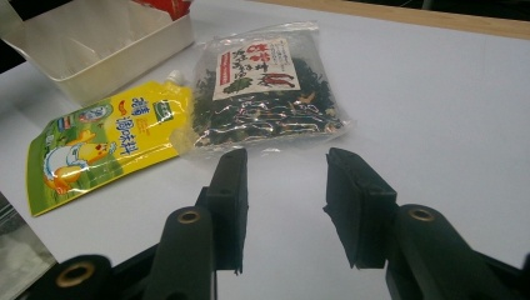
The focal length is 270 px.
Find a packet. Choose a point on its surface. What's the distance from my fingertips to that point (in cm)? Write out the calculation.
Where the fingertips would meet: at (286, 165), depth ≈ 11.2 cm
Packet: at (265, 100), depth ≈ 29.3 cm
Forward = object depth - fingertip depth = 29.3 - 11.2 = 18.1 cm
Right of the fingertips ≈ -0.8 cm
Down from the fingertips ≈ -6.0 cm
Straight-line distance = sqrt(forward^2 + right^2 + down^2) = sqrt(18.1^2 + (-0.8)^2 + (-6.0)^2) = 19.1 cm
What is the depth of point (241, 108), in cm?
29.0
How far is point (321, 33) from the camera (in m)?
0.426
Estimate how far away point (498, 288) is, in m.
0.046
